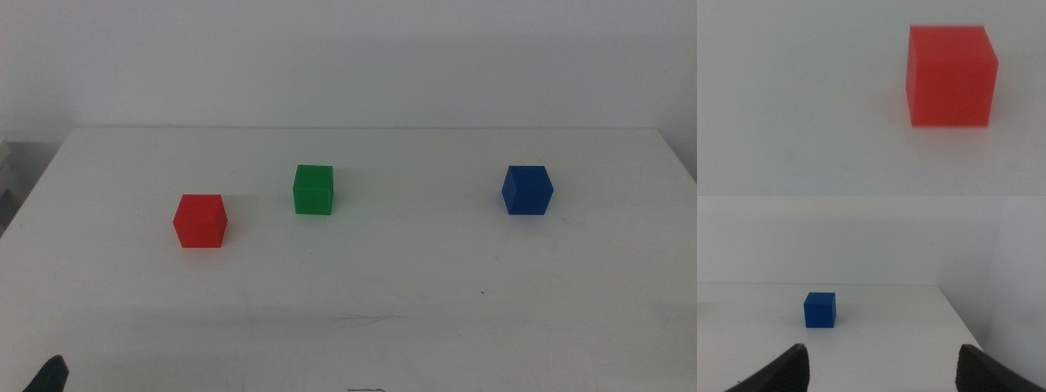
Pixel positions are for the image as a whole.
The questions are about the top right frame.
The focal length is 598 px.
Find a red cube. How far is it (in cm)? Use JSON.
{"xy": [952, 76], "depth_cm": 37.4}
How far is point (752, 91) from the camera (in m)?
0.427
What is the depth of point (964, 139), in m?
0.379
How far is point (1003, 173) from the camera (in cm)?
35.3
